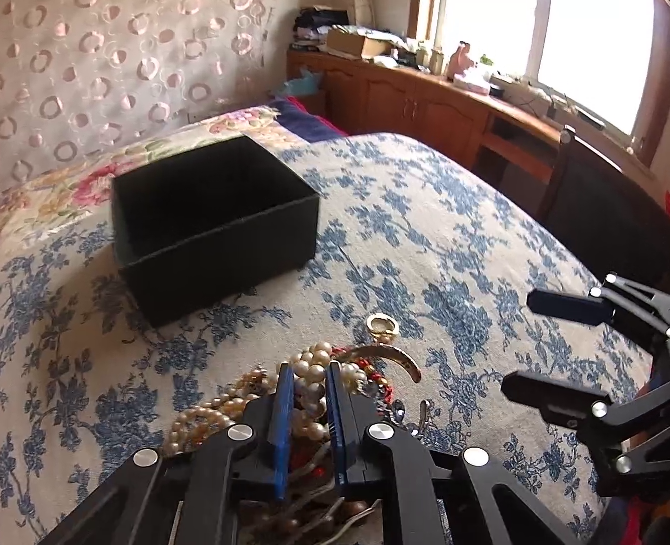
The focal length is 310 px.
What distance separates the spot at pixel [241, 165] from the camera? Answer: Close to 0.266 m.
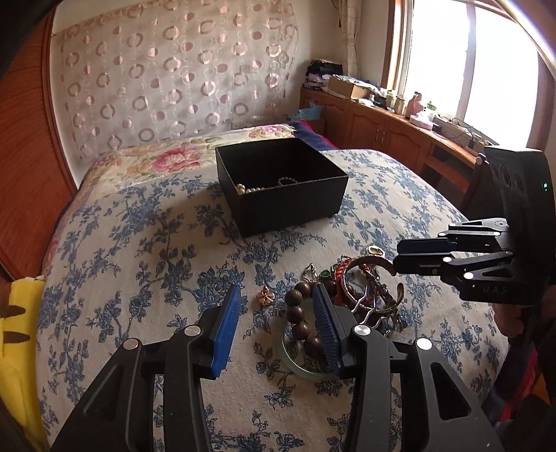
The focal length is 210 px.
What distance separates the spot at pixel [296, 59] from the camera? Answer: Close to 1.605 m.
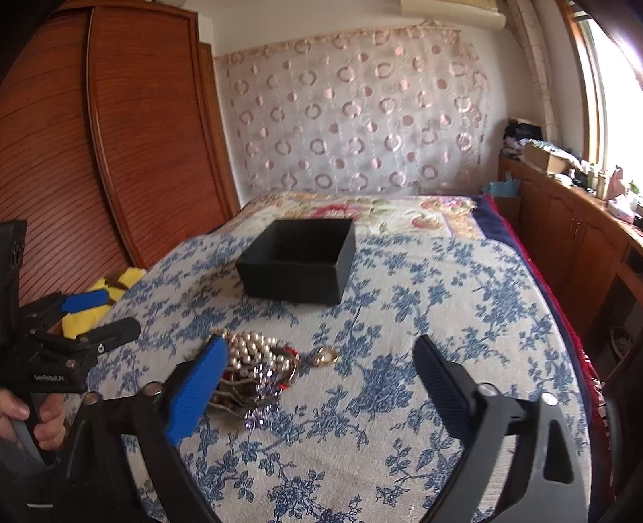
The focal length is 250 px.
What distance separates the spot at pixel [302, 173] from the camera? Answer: Close to 2.137 m.
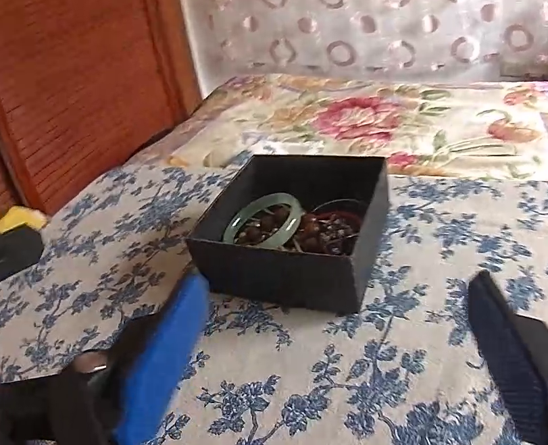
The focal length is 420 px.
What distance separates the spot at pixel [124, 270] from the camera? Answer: Close to 0.383 m.
